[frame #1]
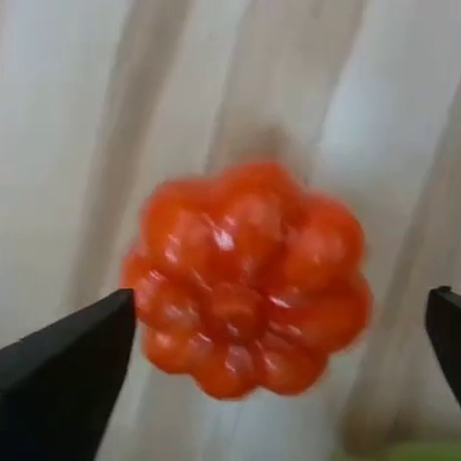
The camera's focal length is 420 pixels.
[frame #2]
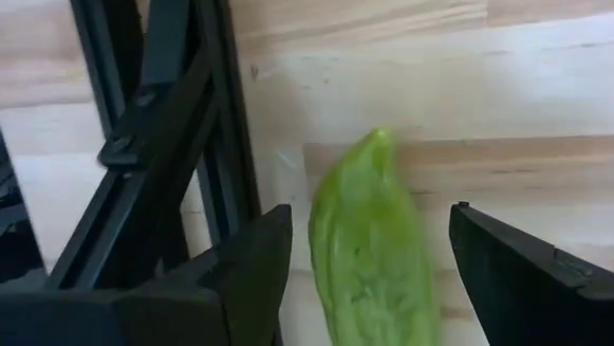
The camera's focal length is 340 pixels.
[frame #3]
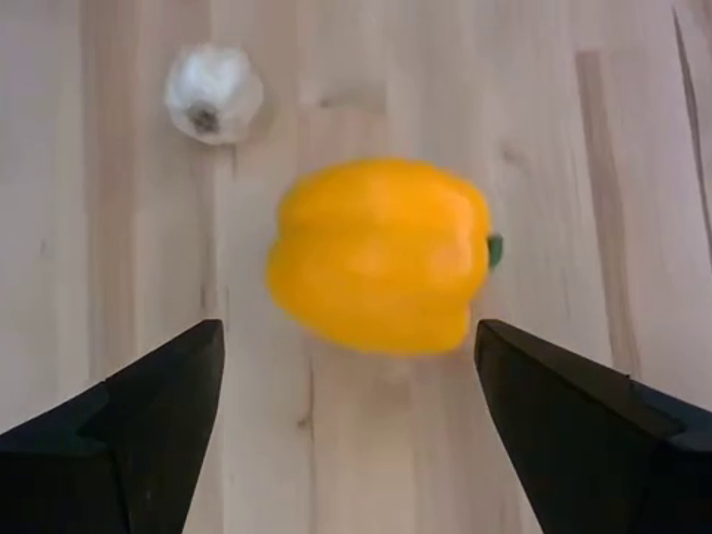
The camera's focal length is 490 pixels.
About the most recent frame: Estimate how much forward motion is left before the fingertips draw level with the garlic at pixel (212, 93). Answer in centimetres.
For the fingertips to be even with the garlic at pixel (212, 93), the arm must advance 12.5 centimetres.
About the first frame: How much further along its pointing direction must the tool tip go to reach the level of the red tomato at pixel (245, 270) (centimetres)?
The axial distance from the jaws to the red tomato at pixel (245, 270) is 0.8 centimetres.
